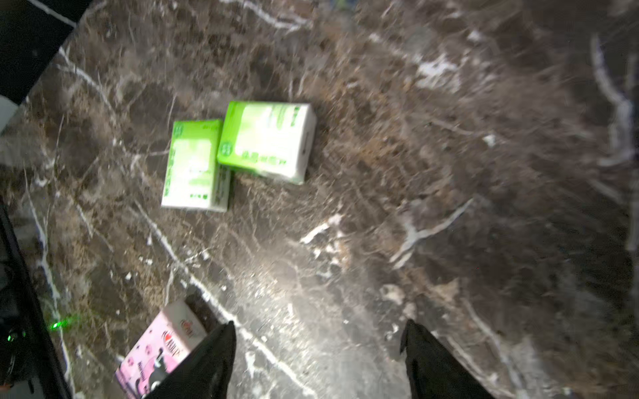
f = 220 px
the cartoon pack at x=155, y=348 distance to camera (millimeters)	182
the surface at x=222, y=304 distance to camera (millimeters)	201
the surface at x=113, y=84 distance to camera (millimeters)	271
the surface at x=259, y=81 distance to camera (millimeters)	213
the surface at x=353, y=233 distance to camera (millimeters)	175
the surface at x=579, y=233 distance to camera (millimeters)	137
